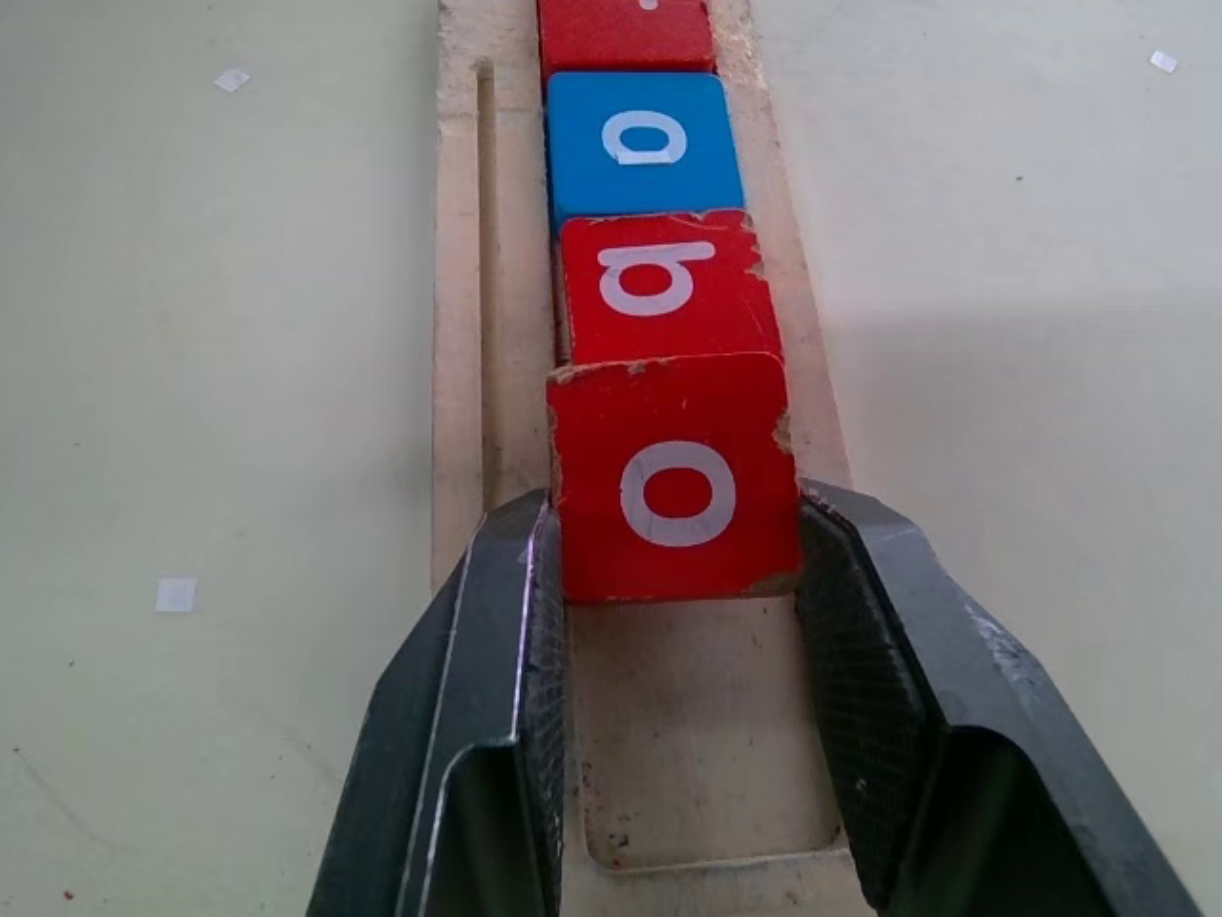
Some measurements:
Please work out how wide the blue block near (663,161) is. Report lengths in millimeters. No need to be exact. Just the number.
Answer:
30
